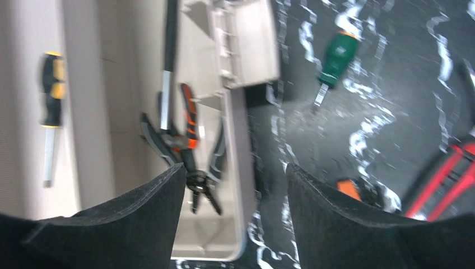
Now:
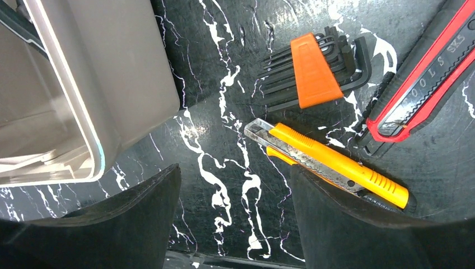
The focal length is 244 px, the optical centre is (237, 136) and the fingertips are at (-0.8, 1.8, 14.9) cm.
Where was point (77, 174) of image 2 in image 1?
[213, 255]
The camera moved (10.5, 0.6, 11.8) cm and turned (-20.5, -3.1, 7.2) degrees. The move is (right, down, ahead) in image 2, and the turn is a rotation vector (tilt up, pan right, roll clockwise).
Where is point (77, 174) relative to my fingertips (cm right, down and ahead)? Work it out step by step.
Match in image 1: (213, 255)
Lens distortion: small
Without the rotation = (213, 255) rotated by (20.5, 3.1, -7.2) degrees = (236, 161)
Parallax in x = 236 − 77 = 159 px
Pixels from centre = 236 − 237 = -1 px
Depth = (focal length × move right − pixels from centre × move ahead) / parallax = (244 × 10.5 − (-1) × 11.8) / 159 = (2562 − (-11.8)) / 159 = 2573.8 / 159 = 16.2 cm
Right of the camera ≈ -10.8 cm
Down from the camera ≈ 2.5 cm
Offset = (right, down, depth) − fingertips = (-10.8, 2.5, 16.2) − (-0.8, 1.8, 14.9) = (-10.0, 0.7, 1.3) cm
Between the fingers? no
